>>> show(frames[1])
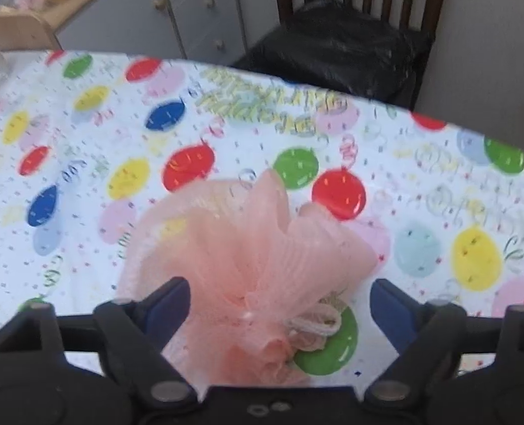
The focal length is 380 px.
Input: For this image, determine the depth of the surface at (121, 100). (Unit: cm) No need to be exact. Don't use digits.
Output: thirty-seven centimetres
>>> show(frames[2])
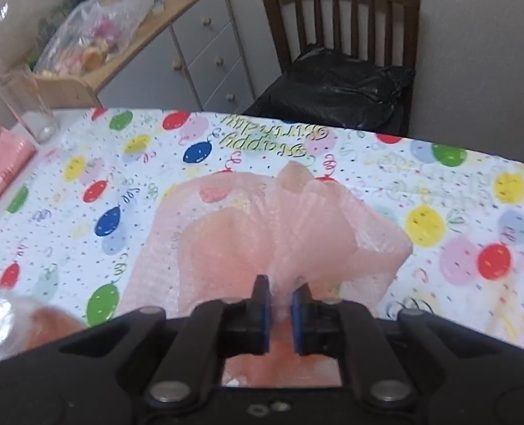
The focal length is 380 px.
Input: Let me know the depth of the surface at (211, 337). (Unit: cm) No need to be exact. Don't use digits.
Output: eight centimetres
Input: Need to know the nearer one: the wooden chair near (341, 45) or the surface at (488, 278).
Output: the surface at (488, 278)
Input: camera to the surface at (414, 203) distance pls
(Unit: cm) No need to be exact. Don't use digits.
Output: thirty-six centimetres
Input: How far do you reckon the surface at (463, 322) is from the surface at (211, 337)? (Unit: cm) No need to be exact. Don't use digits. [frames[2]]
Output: twenty-eight centimetres
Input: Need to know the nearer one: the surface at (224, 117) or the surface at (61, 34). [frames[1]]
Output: the surface at (224, 117)
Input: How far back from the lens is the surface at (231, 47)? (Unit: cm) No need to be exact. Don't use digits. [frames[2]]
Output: one hundred eight centimetres
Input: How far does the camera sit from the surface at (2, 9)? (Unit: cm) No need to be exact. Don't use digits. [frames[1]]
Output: forty-six centimetres
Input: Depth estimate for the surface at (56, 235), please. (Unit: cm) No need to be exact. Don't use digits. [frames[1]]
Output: twenty-nine centimetres
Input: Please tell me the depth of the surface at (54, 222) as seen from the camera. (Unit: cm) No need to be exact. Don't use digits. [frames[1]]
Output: thirty centimetres
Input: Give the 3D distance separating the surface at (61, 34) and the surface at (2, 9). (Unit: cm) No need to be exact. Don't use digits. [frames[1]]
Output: sixteen centimetres
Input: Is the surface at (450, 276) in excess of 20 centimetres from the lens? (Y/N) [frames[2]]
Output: Y
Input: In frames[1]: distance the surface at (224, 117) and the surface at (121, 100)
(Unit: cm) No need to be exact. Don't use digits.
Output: thirteen centimetres
